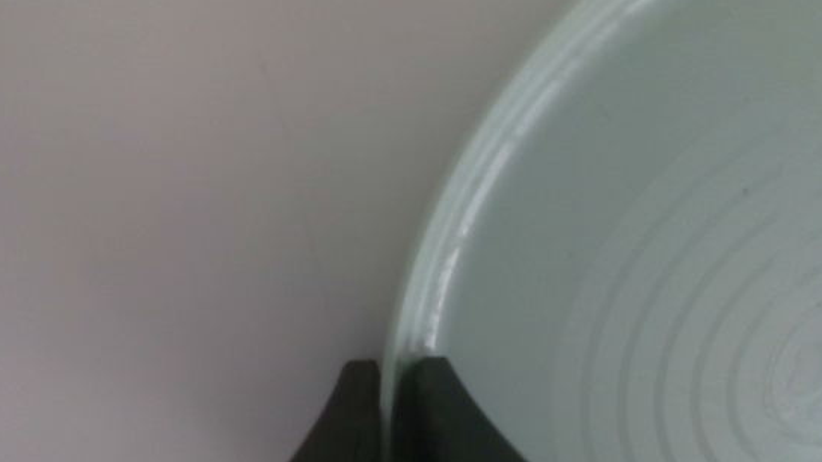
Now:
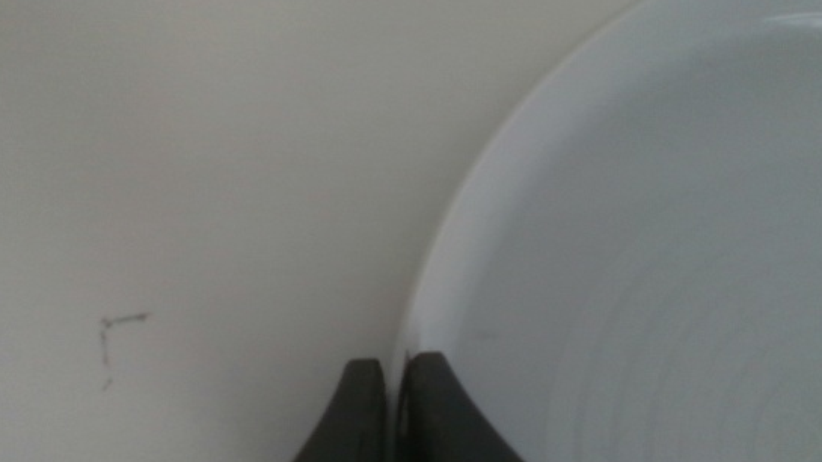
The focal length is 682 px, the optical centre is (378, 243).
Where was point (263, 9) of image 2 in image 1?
out of view
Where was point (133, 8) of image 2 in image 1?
out of view
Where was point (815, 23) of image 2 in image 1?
out of view
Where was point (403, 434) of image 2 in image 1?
on the gripper
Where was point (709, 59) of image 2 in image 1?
out of view
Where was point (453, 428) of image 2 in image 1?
on the gripper
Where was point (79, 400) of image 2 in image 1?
out of view
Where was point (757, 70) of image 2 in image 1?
out of view
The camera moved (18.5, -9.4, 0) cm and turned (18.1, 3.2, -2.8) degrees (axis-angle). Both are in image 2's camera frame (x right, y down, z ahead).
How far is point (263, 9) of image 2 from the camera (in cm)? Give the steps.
Same point in image 1: out of view, so can't triangulate
Depth ≈ 14.1 cm
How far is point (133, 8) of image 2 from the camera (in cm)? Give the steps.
Same point in image 1: out of view, so can't triangulate
Depth ≈ 13.7 cm
